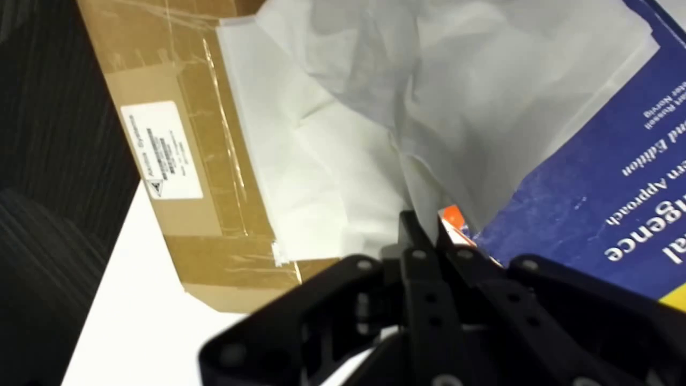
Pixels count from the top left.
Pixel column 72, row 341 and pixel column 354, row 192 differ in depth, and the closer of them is pixel column 354, row 192.
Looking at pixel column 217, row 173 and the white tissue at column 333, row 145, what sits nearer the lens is the white tissue at column 333, row 145.
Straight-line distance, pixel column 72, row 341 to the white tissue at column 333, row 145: 184.9 cm.
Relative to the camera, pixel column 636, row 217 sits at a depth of 27.4 cm.
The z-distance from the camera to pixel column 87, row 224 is 132.2 cm.
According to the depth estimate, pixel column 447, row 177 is 15.1 cm from the camera.
